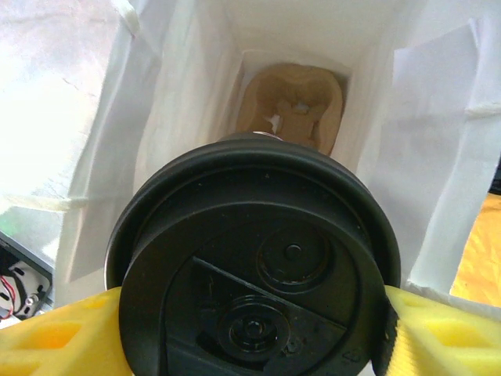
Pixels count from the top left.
(1) A robot reported the carrier @ column 290, row 110 as the less distant object compared with the takeout coffee @ column 254, row 258. Was that report accurate?
Solution: No.
(2) Which side of the gripper, from the camera's view, would a correct description put the carrier @ column 290, row 110 on, left or right?
Solution: Right.
(3) If objects in the photo were listed from top to bottom, which of the carrier @ column 290, row 110 or the takeout coffee @ column 254, row 258 would come later?
Solution: The takeout coffee.
